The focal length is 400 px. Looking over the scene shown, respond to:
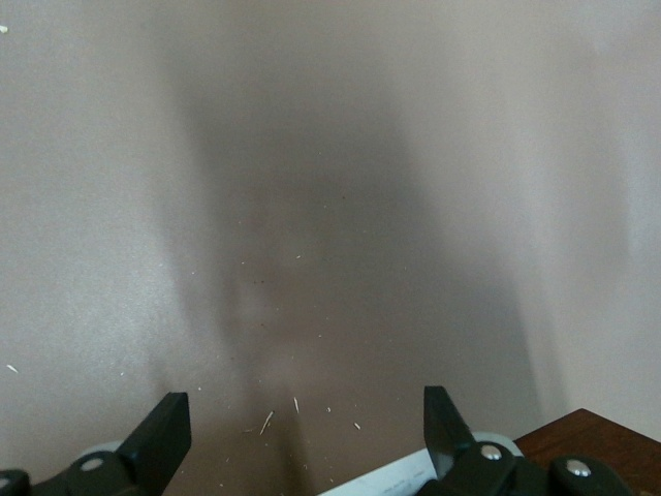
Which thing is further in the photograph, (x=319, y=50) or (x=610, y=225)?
(x=610, y=225)

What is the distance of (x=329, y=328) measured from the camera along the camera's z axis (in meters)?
0.278

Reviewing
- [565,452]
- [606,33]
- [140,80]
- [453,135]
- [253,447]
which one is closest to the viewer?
[565,452]

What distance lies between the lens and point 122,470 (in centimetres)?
10.4

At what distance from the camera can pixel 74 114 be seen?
0.232m

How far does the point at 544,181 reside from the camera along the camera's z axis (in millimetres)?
321

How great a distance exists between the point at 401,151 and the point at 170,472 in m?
0.237

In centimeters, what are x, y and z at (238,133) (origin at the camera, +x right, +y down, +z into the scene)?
(-6.2, -7.6, 25.7)

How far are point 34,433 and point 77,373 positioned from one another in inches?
1.59

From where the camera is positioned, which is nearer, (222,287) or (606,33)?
(222,287)

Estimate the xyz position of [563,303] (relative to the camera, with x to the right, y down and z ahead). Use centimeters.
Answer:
(19.0, 4.2, 32.9)

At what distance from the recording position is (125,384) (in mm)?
244

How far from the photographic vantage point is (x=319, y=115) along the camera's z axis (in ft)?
0.889

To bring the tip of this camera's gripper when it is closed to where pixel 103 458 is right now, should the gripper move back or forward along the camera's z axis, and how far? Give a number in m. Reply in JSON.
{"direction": "back", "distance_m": 0.057}

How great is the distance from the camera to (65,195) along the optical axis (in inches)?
9.15

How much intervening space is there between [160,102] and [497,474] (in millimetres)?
254

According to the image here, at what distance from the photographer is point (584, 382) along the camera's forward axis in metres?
0.337

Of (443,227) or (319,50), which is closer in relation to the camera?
(319,50)

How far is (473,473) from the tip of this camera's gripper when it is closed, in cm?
8.0

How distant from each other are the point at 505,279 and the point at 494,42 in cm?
18.3

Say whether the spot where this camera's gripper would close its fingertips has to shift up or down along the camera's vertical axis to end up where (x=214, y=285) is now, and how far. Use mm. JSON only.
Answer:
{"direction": "up", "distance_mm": 41}

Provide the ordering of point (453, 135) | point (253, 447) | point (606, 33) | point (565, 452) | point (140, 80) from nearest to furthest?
point (565, 452) → point (140, 80) → point (253, 447) → point (453, 135) → point (606, 33)

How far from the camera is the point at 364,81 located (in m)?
0.279

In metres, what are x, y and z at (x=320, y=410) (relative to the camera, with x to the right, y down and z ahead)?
(-0.009, 0.110, 0.278)

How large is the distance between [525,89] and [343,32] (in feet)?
0.498

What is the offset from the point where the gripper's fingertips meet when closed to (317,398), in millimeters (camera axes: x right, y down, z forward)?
(-1, 39, 112)

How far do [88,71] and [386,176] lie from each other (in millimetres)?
196
